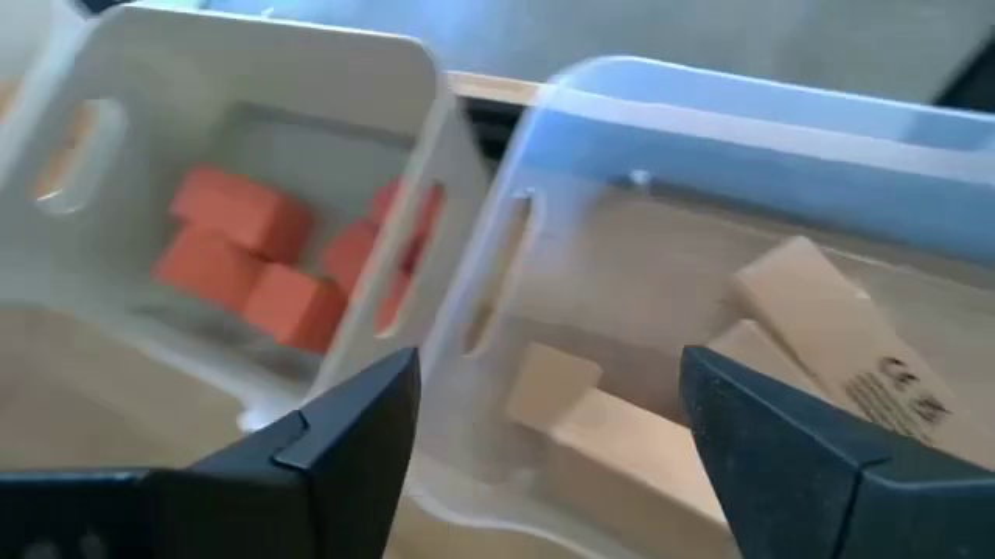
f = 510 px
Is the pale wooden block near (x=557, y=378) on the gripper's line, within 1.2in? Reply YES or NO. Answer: NO.
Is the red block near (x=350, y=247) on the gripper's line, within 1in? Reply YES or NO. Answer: NO.
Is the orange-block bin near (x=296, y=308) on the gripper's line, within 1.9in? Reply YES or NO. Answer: NO.
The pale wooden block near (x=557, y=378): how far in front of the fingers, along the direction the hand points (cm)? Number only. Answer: 9.3
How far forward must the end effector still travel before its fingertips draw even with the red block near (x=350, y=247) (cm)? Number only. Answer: 12.8
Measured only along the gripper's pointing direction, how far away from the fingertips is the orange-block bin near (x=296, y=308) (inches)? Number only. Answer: 4.1
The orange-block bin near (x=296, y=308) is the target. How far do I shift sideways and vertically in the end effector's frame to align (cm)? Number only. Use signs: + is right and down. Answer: (-10.3, 3.2)
